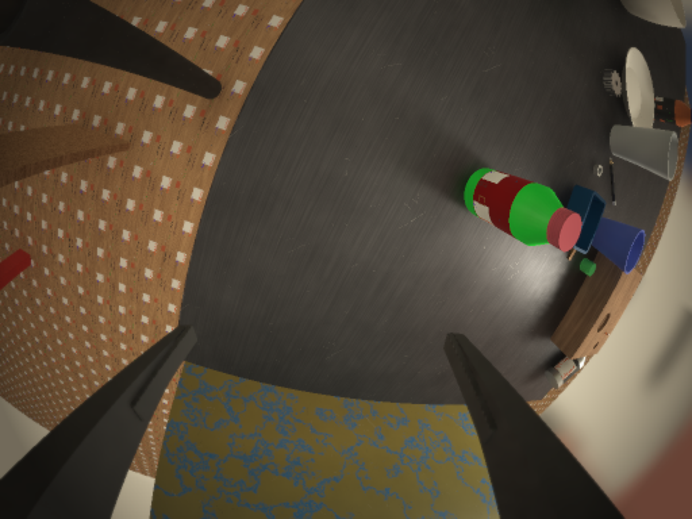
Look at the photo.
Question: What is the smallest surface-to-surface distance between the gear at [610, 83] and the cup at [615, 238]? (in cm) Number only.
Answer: 19.3

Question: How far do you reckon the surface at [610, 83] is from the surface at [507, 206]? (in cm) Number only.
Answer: 31.8

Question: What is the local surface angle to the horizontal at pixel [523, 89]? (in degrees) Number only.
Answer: 0

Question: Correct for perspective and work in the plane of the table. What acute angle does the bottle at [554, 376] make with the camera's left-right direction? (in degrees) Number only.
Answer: 29

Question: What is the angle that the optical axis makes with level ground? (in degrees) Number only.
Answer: 62

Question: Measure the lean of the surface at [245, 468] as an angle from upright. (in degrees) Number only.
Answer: 0

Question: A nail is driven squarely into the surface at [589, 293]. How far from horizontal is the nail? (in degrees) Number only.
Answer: 0

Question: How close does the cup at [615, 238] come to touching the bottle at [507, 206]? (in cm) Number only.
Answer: 22.4

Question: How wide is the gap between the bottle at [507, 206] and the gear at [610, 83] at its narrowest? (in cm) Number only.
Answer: 27.0

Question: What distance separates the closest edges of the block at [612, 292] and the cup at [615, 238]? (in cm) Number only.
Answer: 1.4

